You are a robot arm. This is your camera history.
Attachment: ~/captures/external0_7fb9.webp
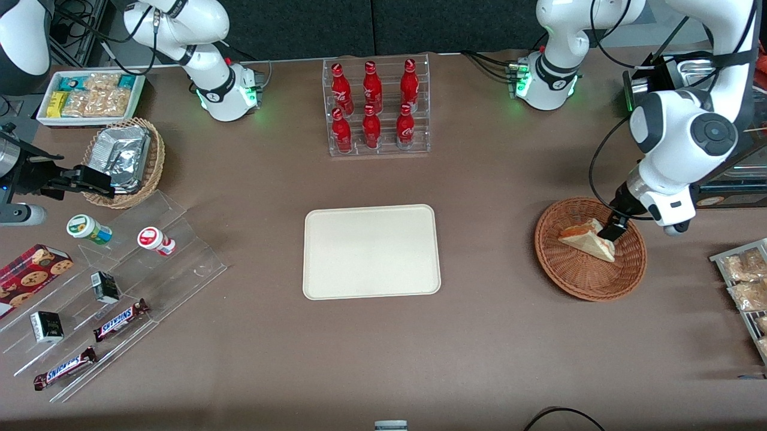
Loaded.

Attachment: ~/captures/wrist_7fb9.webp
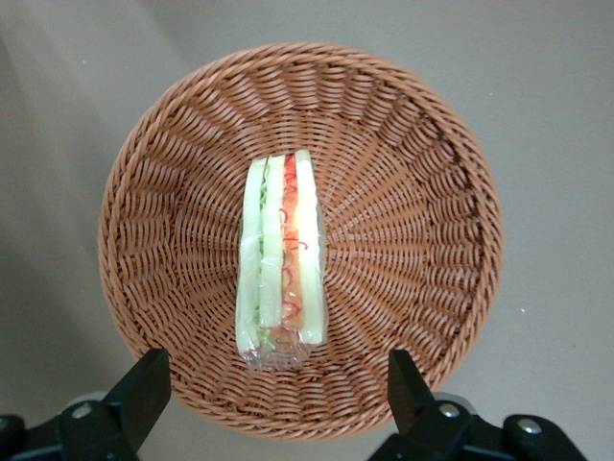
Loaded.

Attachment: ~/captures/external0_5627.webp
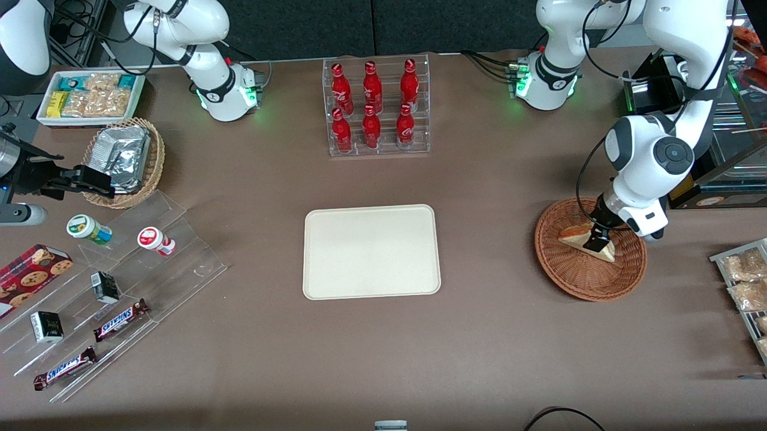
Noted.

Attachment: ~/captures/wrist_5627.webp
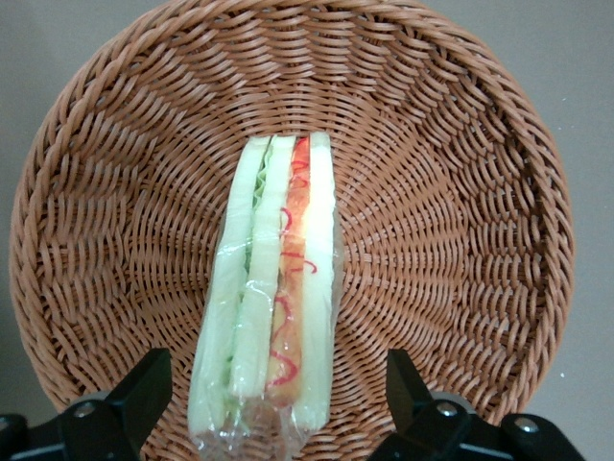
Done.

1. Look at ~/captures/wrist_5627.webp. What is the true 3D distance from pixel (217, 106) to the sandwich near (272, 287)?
13.0 centimeters
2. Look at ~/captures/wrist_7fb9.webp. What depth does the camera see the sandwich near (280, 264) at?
22.2 centimeters
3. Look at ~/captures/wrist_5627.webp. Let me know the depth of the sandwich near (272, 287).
14.7 centimeters
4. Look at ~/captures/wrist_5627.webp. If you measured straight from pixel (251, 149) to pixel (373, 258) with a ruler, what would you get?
9.9 centimeters
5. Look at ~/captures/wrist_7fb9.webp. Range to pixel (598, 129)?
31.8 centimeters
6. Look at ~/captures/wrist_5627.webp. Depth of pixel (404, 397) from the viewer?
12.0 centimeters
